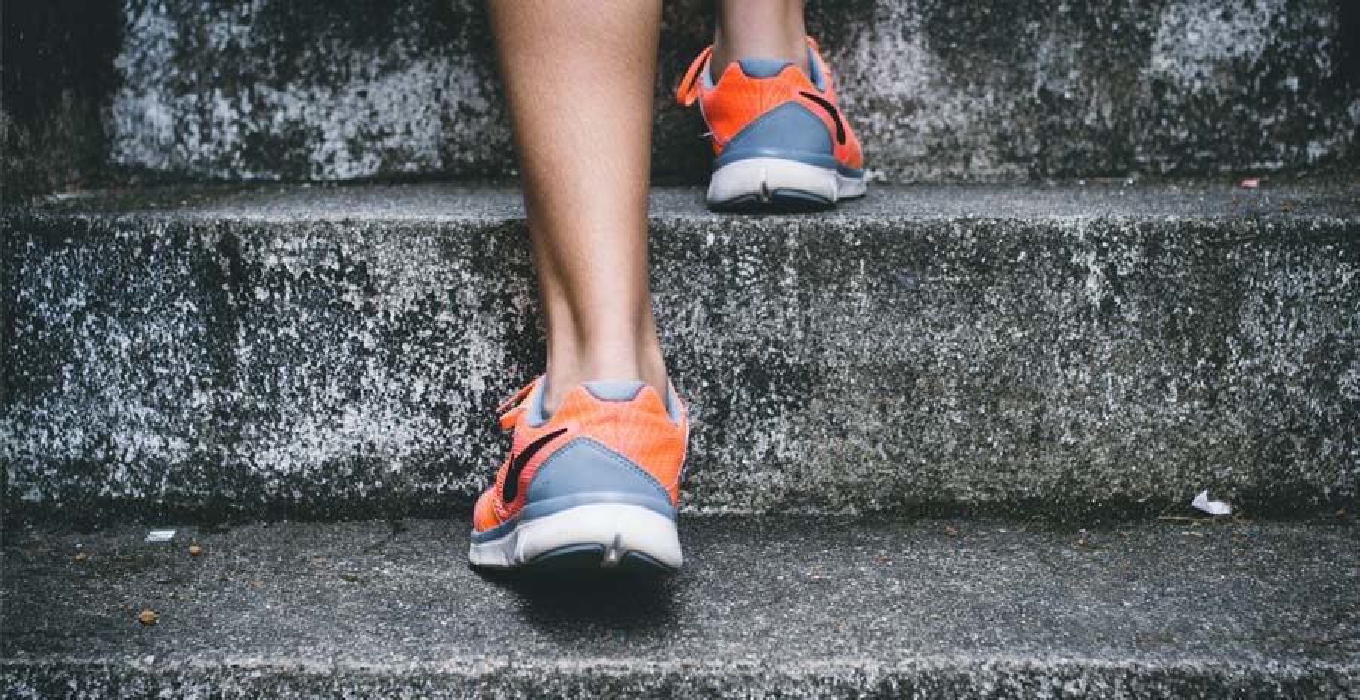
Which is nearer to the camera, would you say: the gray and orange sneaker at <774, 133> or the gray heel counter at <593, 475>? The gray heel counter.
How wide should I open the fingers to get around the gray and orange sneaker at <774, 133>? 0.107 metres.
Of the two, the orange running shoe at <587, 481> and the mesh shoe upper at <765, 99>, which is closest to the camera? The orange running shoe.
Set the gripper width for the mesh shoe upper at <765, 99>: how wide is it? 0.101 metres.
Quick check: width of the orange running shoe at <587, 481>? 0.103 metres.
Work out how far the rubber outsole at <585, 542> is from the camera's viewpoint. 0.553 metres.
